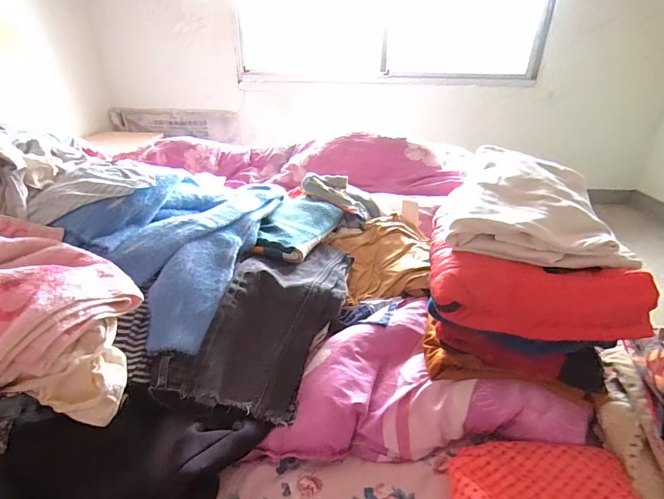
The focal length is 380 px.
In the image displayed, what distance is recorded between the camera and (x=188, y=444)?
43.2 cm

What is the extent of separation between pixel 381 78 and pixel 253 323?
2.377 m

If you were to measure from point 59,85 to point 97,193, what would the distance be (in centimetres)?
194.0

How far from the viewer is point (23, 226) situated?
0.545 meters

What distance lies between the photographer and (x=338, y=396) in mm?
520

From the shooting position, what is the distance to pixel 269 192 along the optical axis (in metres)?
0.894

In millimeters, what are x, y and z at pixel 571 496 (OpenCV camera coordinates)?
(272, 281, 437)

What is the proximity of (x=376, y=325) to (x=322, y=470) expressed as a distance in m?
0.220

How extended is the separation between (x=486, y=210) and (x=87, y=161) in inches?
26.85

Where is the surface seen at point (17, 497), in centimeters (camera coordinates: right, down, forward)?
(-34.0, 26.7, 41.5)

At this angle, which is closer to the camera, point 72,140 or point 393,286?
point 393,286

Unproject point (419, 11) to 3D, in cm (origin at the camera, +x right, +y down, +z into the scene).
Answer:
(52.6, -143.8, 232.0)

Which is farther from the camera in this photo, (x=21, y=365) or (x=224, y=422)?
(x=224, y=422)

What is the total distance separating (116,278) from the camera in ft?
1.672

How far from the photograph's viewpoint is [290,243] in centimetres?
72.6

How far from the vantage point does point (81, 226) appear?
1.835ft

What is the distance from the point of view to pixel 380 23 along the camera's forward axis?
2.401 meters

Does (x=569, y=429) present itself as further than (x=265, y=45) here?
No

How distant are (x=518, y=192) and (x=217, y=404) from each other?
489 millimetres

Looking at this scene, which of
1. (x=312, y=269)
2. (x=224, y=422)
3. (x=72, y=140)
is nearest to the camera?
(x=224, y=422)

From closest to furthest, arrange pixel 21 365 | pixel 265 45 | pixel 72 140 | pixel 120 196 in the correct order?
pixel 21 365, pixel 120 196, pixel 72 140, pixel 265 45

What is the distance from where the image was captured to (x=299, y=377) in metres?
0.579

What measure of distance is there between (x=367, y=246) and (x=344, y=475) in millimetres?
469
